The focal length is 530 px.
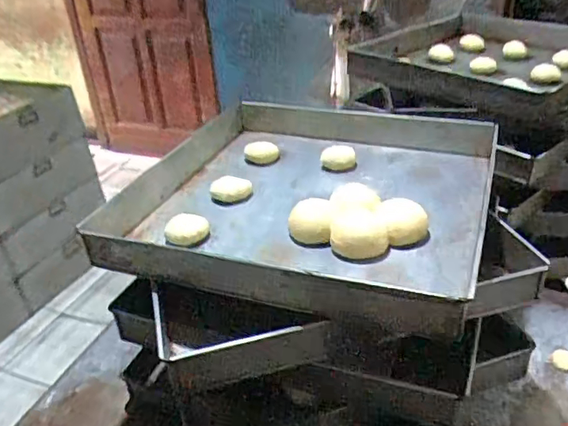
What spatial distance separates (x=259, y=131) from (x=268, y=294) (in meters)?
0.48

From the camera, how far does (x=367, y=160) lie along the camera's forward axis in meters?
0.87

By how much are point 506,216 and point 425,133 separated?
0.27 m

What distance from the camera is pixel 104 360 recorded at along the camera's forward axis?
2.854 ft

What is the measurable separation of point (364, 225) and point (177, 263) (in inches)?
9.30

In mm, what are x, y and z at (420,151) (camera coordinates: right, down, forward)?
(228, -103, 876)

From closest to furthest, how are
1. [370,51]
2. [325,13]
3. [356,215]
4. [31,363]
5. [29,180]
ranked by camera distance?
[356,215]
[370,51]
[31,363]
[29,180]
[325,13]

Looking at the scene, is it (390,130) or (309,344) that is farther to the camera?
(390,130)

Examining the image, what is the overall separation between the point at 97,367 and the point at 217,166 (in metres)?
0.38

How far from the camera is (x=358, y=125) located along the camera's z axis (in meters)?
0.93

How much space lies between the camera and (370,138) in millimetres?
934

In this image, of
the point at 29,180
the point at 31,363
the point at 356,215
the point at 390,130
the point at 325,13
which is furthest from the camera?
the point at 325,13

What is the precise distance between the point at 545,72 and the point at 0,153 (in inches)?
72.23

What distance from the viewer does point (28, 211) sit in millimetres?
2097

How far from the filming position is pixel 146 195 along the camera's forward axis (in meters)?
0.79

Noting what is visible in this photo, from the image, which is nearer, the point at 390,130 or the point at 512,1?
the point at 390,130

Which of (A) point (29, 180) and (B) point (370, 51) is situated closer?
(B) point (370, 51)

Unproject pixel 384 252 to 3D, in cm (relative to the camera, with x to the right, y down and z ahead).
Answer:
(12.5, 4.9, 65.4)

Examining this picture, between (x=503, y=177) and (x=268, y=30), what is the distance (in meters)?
1.89

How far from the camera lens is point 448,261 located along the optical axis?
24.66 inches

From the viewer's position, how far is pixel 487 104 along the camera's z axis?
0.93 m

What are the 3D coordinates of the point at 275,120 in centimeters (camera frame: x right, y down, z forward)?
(-1.6, -17.0, 97.7)

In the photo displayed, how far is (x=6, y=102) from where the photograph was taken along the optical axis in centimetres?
223.7
